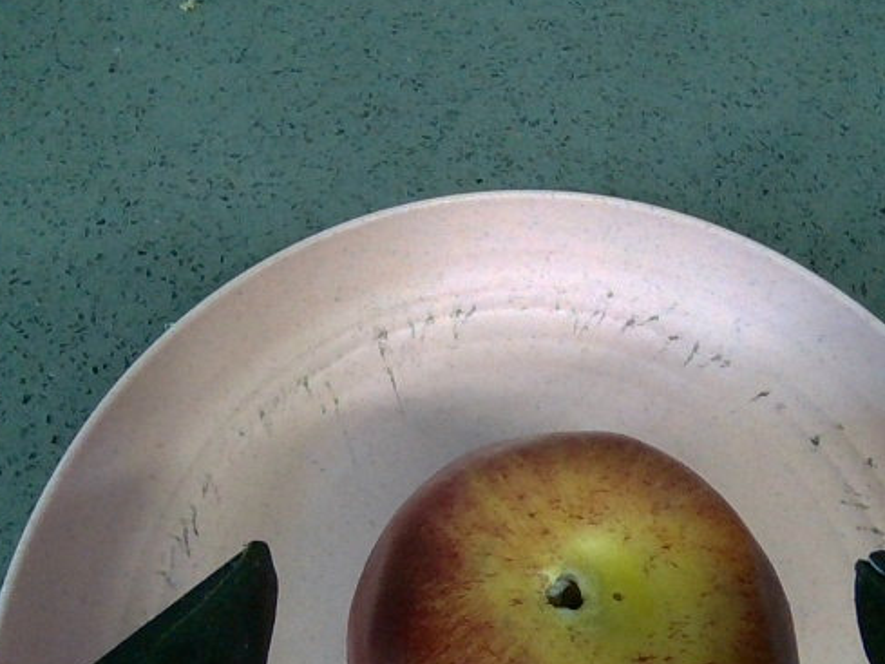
Is the plate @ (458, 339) still farther away than 62 mm along the line the tool tip is pointing? Answer: yep
Hey, is the hand aimed at the plate to within about 9 mm? Answer: nope
If I want the jaws centered on the apple vertically in the wrist view, how far up or down do I go, in millimeters? Answer: down: 7 mm
Estimate how far the apple sits to the left or right of the gripper tips. Answer in millimeters. Answer: right: 3 mm
